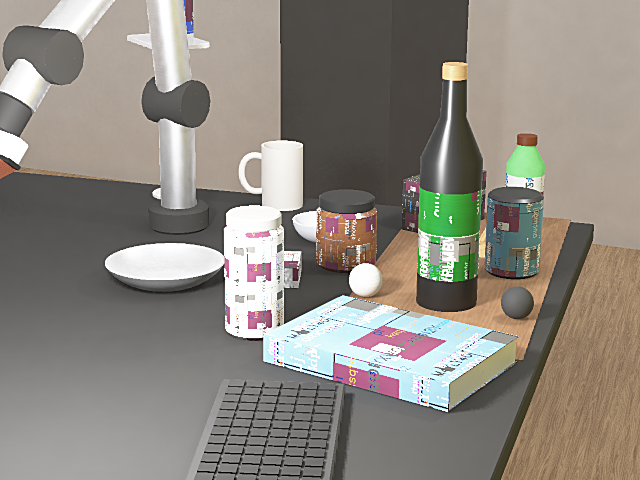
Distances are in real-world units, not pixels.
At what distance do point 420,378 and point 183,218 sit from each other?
2.198 ft

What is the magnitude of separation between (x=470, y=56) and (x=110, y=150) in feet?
5.195

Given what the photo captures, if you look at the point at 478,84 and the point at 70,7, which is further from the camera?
the point at 478,84

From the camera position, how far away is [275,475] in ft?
3.775

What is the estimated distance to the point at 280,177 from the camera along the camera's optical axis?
201.7 centimetres

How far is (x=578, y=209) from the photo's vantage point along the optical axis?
4.446 metres

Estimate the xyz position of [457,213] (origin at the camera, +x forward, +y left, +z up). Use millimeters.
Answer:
(1558, -166, 32)

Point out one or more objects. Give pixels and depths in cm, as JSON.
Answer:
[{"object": "can", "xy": [513, 232], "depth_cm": 169.4}, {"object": "mug", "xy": [278, 174], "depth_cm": 201.6}]

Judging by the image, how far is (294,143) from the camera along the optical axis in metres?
2.057

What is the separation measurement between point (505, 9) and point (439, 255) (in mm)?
2945

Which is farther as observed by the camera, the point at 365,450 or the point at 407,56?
the point at 407,56

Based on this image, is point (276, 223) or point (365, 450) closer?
point (365, 450)

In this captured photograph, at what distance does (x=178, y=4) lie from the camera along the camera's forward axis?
71.51 inches

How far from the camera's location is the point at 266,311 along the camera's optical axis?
1490 mm

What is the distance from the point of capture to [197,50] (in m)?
4.924

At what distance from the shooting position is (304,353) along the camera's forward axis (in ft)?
4.604

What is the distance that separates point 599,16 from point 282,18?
5.911ft

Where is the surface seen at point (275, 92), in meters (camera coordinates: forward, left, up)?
(4.829, 0.166, 0.551)
